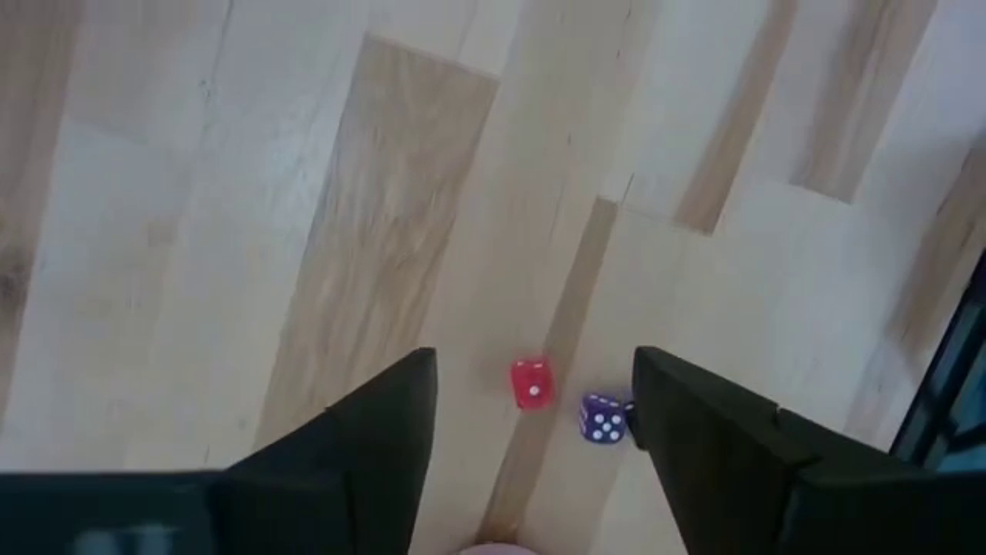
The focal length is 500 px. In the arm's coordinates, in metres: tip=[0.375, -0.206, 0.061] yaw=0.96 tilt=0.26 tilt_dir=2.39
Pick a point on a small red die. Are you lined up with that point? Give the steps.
Small red die: at (532, 380)
Spot straight below the gripper: (518, 319)
Error right in the image ≈ 0.004 m
Error up in the image ≈ -0.019 m
Image right, in the arm's axes = (cos(yaw), sin(yaw)) = (cos(0.96), sin(0.96)) = (0.574, 0.819)
Image up, in the arm's axes = (-sin(yaw), cos(yaw)) = (-0.819, 0.574)
Move = error right · image right + error up · image up = 0.004 · (0.574, 0.819) + (-0.019) · (-0.819, 0.574) = (0.018, -0.008) m
Target = tip + move = (0.375, -0.206) + (0.018, -0.008) = (0.393, -0.214) m
Distance to move = √(0.018² + (-0.008)²) = 0.01970 m
Lined up (within 0.02 m)? 0.01970 < 0.02, so yes
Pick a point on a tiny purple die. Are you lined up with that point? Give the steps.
Tiny purple die: at (601, 413)
Spot straight below the gripper: (518, 319)
Error right in the image ≈ 0.028 m
Error up in the image ≈ -0.032 m
Image right, in the arm's axes = (cos(yaw), sin(yaw)) = (cos(0.96), sin(0.96)) = (0.574, 0.819)
Image up, in the arm's axes = (-sin(yaw), cos(yaw)) = (-0.819, 0.574)
Move = error right · image right + error up · image up = 0.028 · (0.574, 0.819) + (-0.032) · (-0.819, 0.574) = (0.042, 0.005) m
Target = tip + move = (0.375, -0.206) + (0.042, 0.005) = (0.417, -0.201) m
Distance to move = √(0.042² + 0.005²) = 0.042 m
Lined up (within 0.02 m)? 0.042 ≥ 0.02, so no
